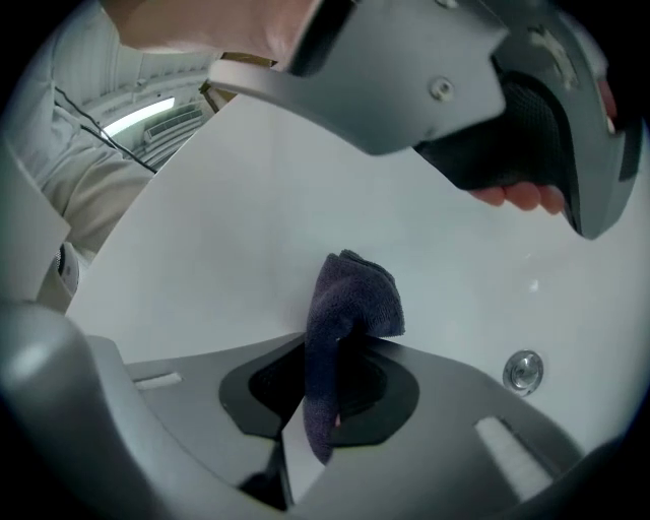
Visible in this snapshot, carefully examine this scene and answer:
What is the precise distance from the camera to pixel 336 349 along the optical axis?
84mm

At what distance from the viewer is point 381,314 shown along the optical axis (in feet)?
0.303

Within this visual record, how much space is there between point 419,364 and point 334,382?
55 millimetres

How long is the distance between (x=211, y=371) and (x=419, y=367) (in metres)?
0.090

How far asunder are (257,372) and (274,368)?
1.2 cm

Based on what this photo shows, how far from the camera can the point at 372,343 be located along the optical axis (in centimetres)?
8.1

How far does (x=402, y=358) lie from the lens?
63 millimetres

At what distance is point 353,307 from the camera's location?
89 mm

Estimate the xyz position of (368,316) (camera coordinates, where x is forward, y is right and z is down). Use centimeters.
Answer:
(9.1, 2.6, 3.5)

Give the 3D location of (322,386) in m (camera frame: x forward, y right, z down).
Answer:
(0.082, -0.003, 0.081)

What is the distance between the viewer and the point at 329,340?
8.4 centimetres

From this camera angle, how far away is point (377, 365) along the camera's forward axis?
0.062m

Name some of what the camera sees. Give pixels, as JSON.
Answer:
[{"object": "dark purple cloth", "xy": [354, 296]}]

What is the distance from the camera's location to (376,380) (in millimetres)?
62

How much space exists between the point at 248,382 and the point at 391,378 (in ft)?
0.188
